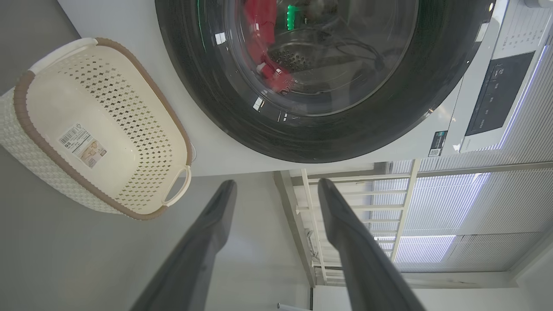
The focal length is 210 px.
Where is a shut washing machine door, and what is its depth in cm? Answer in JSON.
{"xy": [241, 107], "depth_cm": 41.5}
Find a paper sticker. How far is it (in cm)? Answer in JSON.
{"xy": [81, 144], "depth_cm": 40.9}
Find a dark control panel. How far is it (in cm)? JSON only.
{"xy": [497, 99], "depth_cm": 37.4}
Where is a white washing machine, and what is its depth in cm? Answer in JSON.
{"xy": [108, 17], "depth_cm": 36.5}
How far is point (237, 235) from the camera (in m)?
1.053
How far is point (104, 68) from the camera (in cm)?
38.6
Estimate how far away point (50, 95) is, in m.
0.362
